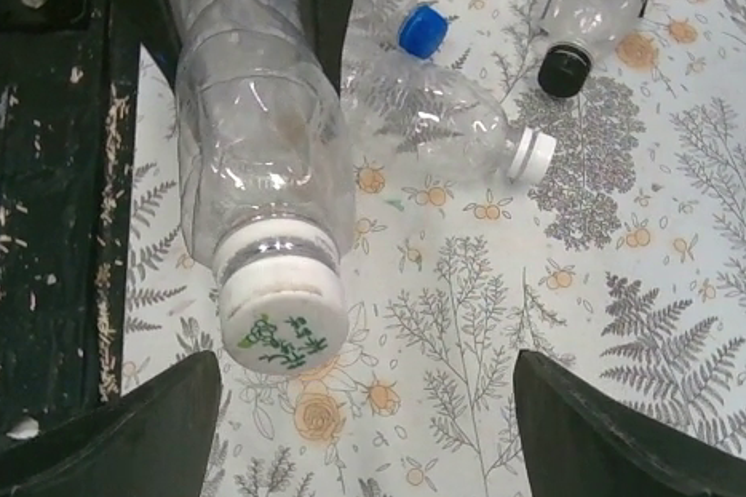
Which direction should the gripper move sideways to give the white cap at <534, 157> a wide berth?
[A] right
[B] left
[B]
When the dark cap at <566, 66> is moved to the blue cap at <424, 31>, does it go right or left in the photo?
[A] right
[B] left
[B]
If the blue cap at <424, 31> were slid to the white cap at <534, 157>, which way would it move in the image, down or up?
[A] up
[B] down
[B]
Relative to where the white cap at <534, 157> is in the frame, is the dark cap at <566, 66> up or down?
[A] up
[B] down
[A]
